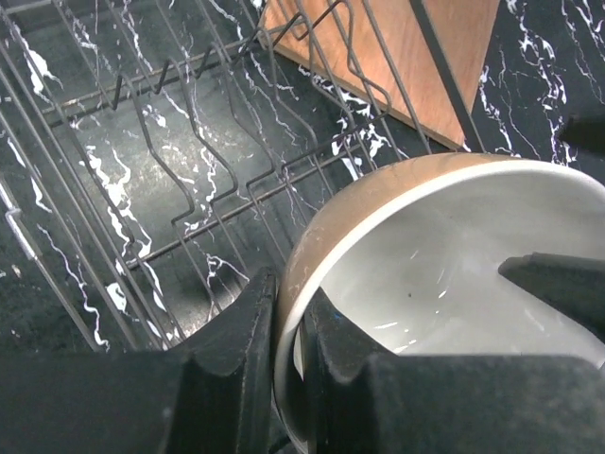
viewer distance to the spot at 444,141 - 40.1 centimeters
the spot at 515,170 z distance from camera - 9.8 centimeters
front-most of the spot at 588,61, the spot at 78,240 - the spot at 78,240
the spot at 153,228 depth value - 29.4 centimeters
